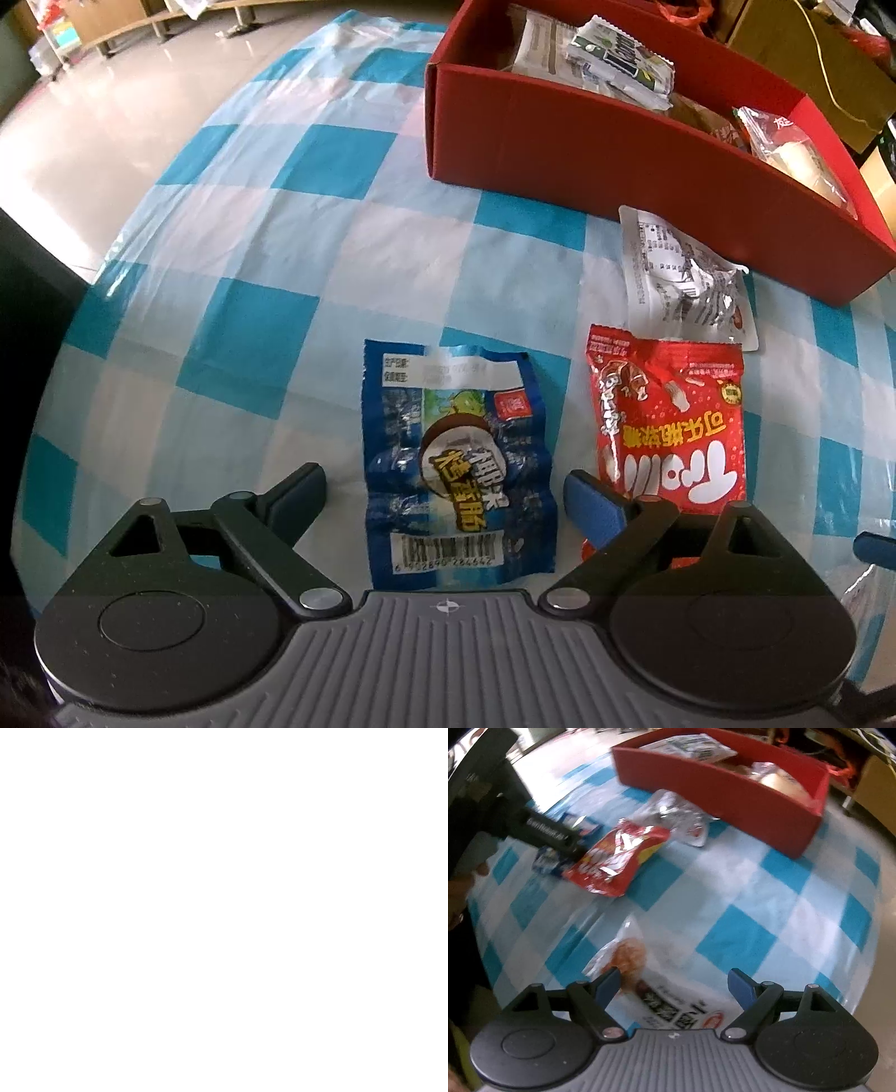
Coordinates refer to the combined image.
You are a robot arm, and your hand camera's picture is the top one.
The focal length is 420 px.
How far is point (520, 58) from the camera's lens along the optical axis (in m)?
0.150

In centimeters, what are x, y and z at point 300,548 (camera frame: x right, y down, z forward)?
(-5.7, 6.6, 14.7)

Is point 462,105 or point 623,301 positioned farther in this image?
point 623,301

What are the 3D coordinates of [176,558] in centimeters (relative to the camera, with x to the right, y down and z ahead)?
(-5.1, 3.4, 6.2)

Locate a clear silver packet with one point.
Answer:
(686, 280)

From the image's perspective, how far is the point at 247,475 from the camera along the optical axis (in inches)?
6.03

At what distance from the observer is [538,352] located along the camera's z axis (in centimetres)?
17.1

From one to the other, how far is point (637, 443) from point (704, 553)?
8.4cm

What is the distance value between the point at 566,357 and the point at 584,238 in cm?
6.4

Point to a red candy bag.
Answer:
(672,426)

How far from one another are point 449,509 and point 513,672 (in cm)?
9.6

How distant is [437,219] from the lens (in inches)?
7.45

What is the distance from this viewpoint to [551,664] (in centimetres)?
4.5

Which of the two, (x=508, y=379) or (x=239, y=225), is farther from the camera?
(x=239, y=225)

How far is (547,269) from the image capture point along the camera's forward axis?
0.602 feet

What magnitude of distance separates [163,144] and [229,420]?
0.724 ft

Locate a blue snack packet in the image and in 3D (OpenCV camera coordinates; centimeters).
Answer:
[457,465], at (0.3, 3.0, 14.3)

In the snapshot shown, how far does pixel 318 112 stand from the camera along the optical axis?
0.215 meters

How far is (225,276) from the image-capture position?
177mm

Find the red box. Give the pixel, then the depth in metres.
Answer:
(605,152), 0.154 metres

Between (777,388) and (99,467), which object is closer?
(99,467)
